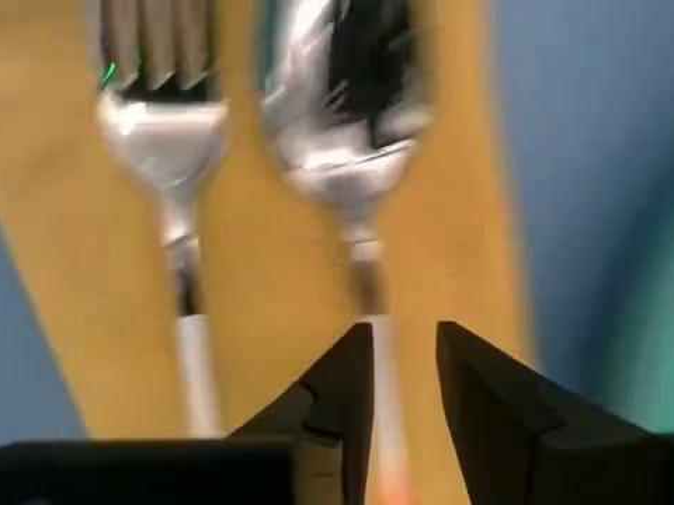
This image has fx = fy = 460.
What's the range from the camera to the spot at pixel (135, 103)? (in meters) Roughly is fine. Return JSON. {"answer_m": 0.10}
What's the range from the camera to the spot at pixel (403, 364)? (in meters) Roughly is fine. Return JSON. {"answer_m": 0.12}
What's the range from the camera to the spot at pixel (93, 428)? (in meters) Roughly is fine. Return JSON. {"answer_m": 0.11}
